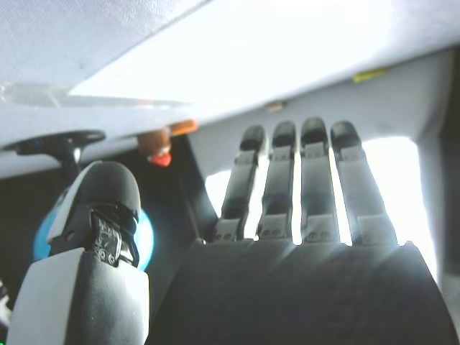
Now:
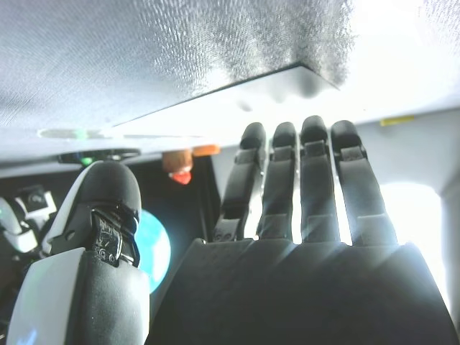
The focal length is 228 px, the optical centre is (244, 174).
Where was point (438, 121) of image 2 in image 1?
[408, 71]
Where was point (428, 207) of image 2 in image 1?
[404, 156]
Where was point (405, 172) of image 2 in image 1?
[381, 126]
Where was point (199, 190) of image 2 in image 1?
[180, 171]
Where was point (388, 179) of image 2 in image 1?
[365, 134]
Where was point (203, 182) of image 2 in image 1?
[183, 163]
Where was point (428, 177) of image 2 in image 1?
[401, 127]
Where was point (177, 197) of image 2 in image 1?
[158, 182]
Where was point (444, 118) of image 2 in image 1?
[413, 68]
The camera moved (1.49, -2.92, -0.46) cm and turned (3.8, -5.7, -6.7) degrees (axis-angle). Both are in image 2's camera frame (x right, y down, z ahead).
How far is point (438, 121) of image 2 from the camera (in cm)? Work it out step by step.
Same point in image 1: (408, 71)
Lens distortion: too large to triangulate
Depth ≈ 36.1 cm
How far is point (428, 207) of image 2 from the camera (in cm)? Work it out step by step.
Same point in image 1: (404, 156)
Lens distortion: too large to triangulate
Depth ≈ 40.8 cm
